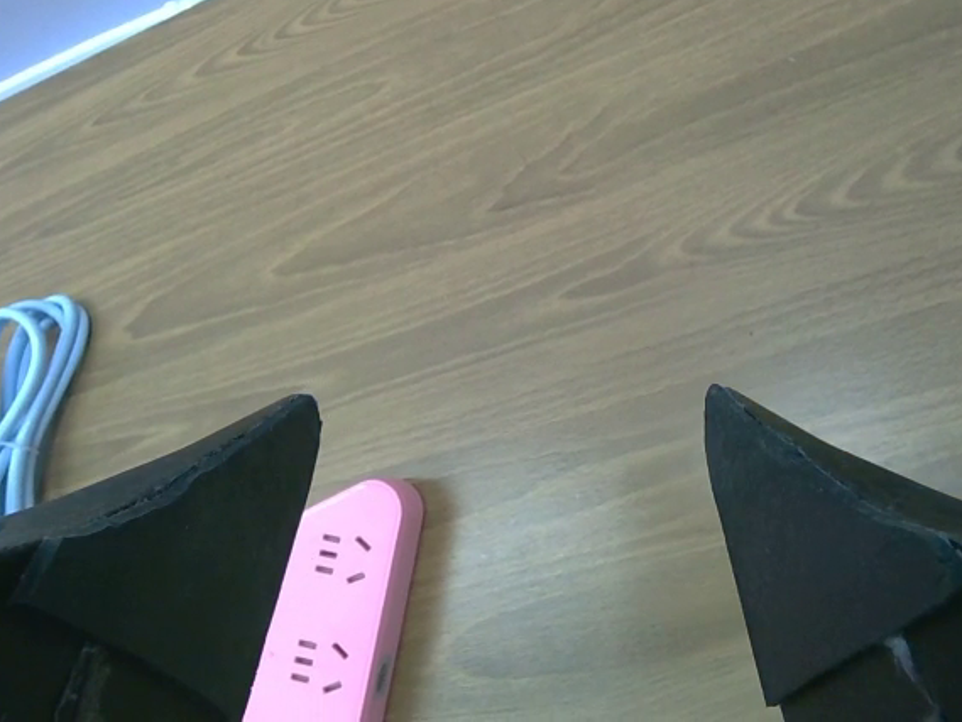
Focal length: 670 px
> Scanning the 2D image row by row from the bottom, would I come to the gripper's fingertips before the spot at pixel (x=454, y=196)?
yes
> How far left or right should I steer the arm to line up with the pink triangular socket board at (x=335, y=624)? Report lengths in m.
left: 0.074
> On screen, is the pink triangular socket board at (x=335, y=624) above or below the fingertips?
below
